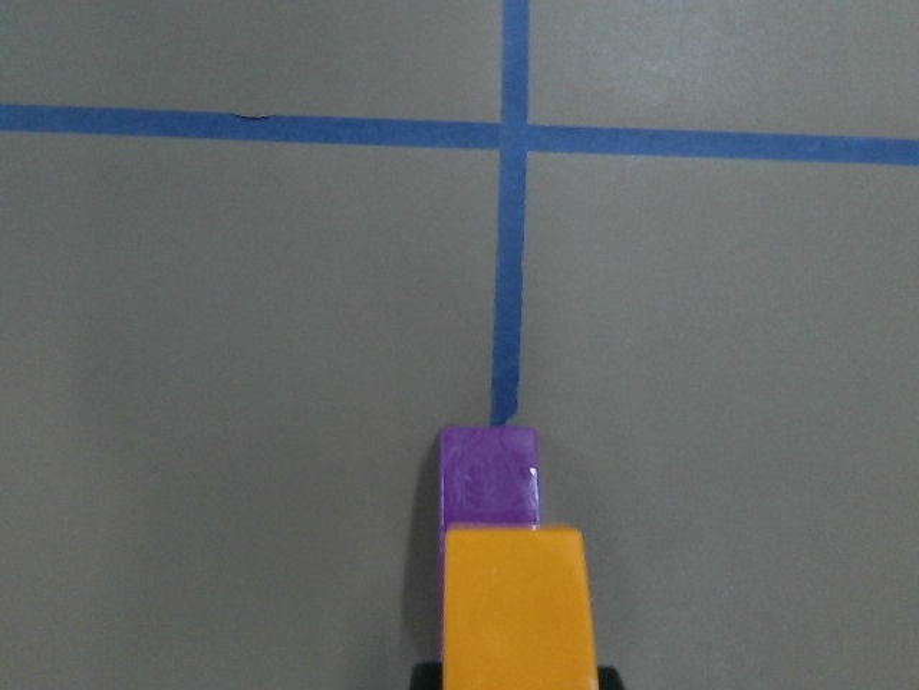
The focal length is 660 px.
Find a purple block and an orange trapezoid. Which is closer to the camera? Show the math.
Purple block: at (491, 470), depth ≈ 20.2 cm
Orange trapezoid: at (517, 603), depth ≈ 14.8 cm
Comparison: 14.8 < 20.2
Closer to the camera: orange trapezoid
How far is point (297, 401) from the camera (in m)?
0.233
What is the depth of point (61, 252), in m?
0.237
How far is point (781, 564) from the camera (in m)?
0.230
